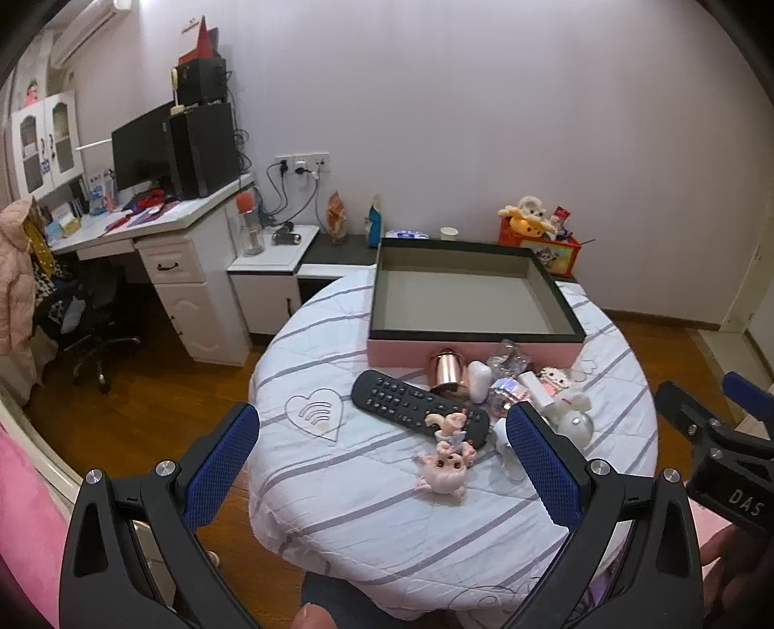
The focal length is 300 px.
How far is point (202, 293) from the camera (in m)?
0.98
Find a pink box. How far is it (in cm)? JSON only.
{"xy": [458, 295], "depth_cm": 46.8}
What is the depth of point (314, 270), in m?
1.12
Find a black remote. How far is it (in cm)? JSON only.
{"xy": [377, 394], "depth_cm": 31.2}
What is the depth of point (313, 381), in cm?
33.8
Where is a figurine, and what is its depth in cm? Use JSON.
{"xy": [444, 468], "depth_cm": 23.4}
